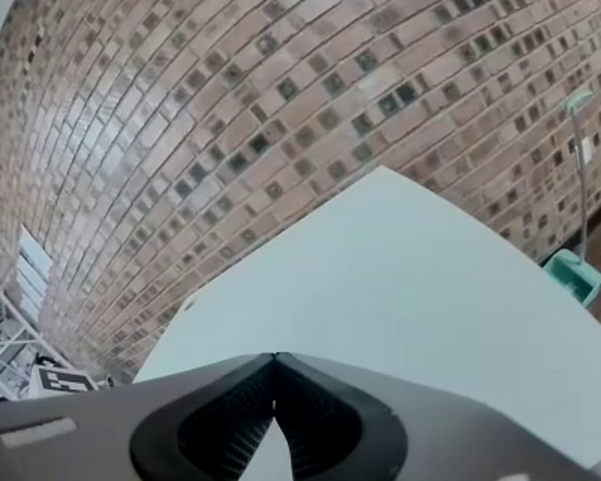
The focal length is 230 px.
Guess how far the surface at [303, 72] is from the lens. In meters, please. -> 0.467 meters.
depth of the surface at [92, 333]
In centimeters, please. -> 101.3 centimeters.
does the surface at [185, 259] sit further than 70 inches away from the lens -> No.
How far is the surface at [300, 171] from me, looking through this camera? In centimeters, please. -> 57.5 centimeters.
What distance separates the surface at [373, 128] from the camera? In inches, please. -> 20.4 inches.
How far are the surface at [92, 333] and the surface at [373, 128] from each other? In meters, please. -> 1.774 meters.
